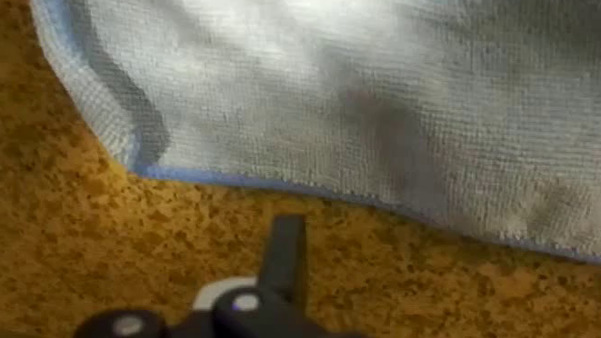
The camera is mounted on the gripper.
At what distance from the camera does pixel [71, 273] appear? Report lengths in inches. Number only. 11.4
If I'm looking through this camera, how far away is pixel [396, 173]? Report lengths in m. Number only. 0.212
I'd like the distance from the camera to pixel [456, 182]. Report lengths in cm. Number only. 20.2
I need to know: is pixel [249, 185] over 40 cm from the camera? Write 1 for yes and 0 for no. 0
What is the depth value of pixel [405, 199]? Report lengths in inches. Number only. 8.5
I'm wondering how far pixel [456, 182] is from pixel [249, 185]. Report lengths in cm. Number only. 7.1
